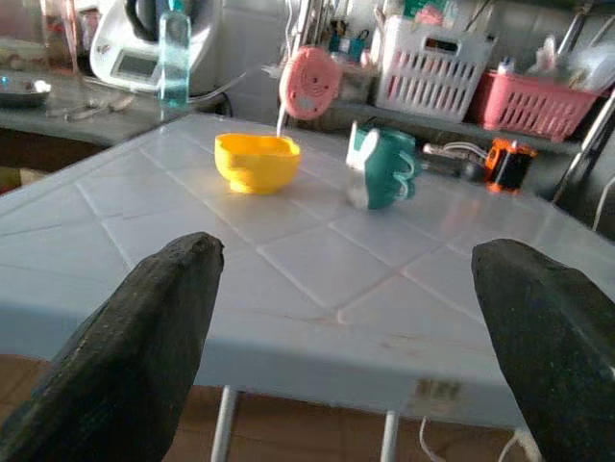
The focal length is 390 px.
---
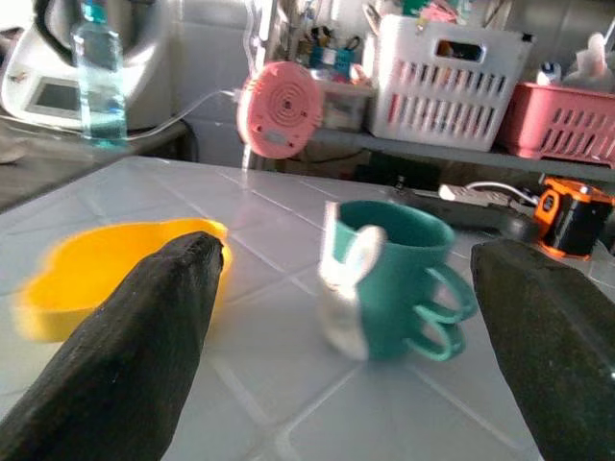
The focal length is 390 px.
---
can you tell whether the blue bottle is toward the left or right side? Left
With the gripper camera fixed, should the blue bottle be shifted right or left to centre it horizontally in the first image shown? Right
